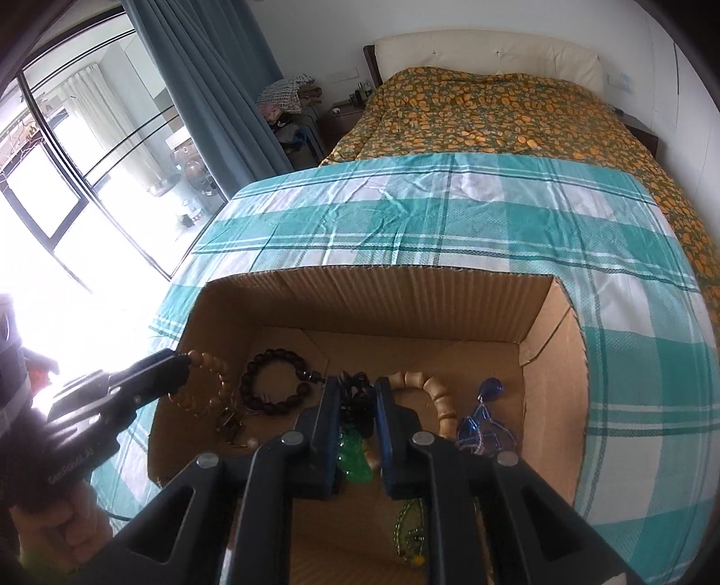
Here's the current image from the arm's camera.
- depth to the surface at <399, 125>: 1236mm.
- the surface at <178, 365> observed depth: 138mm.
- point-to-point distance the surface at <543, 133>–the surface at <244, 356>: 1474mm.
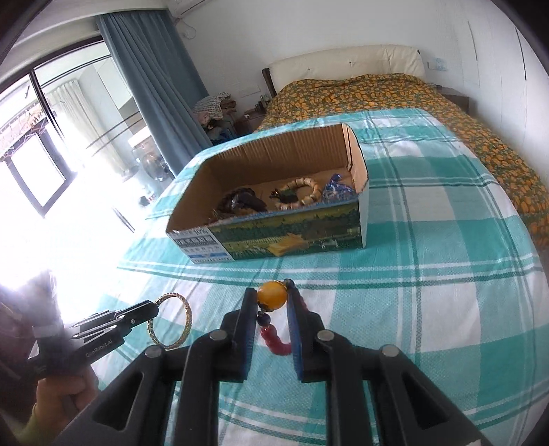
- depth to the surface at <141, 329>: 277mm.
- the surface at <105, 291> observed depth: 389mm.
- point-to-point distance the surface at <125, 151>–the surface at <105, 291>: 2947mm.
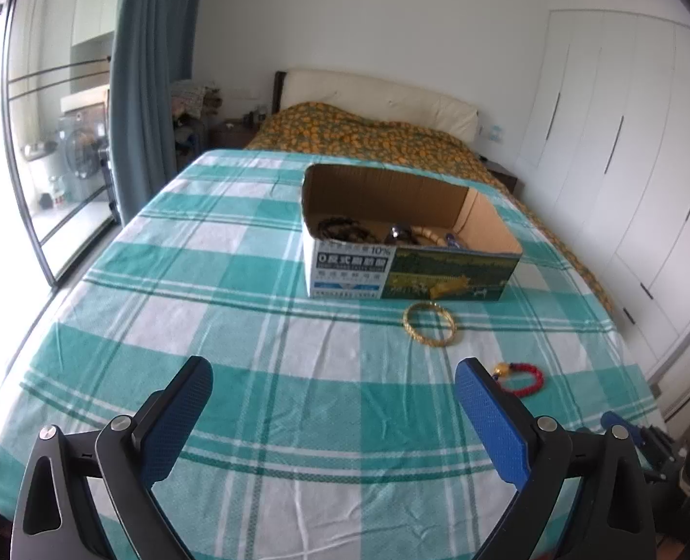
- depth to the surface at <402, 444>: 228mm.
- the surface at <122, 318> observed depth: 268mm.
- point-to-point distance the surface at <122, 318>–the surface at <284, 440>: 225mm.
